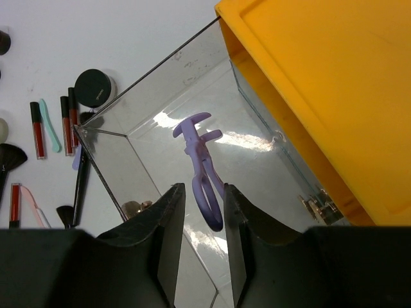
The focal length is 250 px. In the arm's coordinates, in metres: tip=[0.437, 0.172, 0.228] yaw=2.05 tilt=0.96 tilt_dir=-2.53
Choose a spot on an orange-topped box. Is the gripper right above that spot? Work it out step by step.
Orange-topped box: pixel (322, 77)
Where the gripper would land: (237, 181)
Offset right in the image ≈ 0.068 m
Offset up in the image ≈ 0.058 m
Image right, in the arm's axes = (cos(yaw), sin(yaw)) = (cos(2.05), sin(2.05)) = (-0.461, 0.887)
Image up, in the arm's axes = (-sin(yaw), cos(yaw)) = (-0.887, -0.461)
Move = offset right · image right + offset up · image up = 0.068 · (-0.461, 0.887) + 0.058 · (-0.887, -0.461) = (-0.083, 0.034) m
Target = tip + move = (0.437, 0.172) + (-0.083, 0.034) = (0.354, 0.206) m
Length of the move = √((-0.083)² + 0.034²) = 0.090 m
Lined up (within 0.02 m)? 0.090 ≥ 0.02, so no
